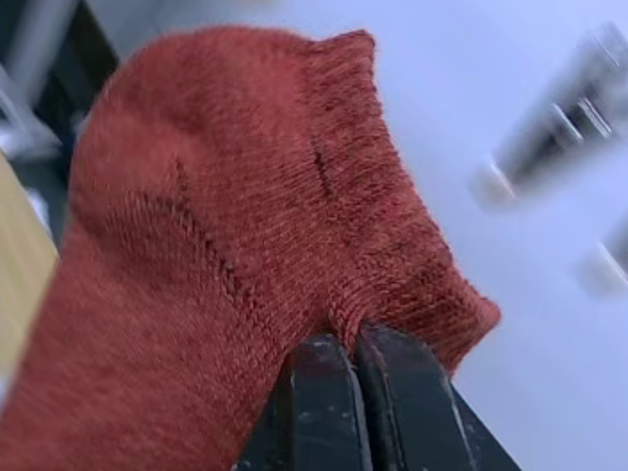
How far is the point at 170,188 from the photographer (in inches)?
4.61

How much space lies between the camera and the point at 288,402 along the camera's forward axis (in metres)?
0.07

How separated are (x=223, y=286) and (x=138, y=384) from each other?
0.78 inches

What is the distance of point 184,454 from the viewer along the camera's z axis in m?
0.10

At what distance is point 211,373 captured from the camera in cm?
10.4

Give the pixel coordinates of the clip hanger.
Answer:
(582, 118)

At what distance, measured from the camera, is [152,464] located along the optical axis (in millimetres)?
96

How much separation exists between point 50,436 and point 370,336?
0.171ft

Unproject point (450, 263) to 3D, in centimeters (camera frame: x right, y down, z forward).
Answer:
(2.1, 0.4, 11.0)

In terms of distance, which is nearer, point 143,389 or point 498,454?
point 498,454

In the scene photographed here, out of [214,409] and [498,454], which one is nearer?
[498,454]

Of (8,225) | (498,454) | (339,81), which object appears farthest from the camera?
(8,225)

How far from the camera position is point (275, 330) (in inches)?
4.14

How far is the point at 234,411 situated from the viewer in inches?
3.94

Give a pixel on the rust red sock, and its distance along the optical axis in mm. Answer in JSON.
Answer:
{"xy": [239, 206], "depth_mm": 113}

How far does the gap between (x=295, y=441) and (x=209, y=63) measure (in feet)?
0.26

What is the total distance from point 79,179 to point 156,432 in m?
0.05

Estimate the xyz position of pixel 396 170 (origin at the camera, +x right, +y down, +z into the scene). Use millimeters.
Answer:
(13, -10, 115)

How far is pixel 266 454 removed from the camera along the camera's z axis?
2.77 inches
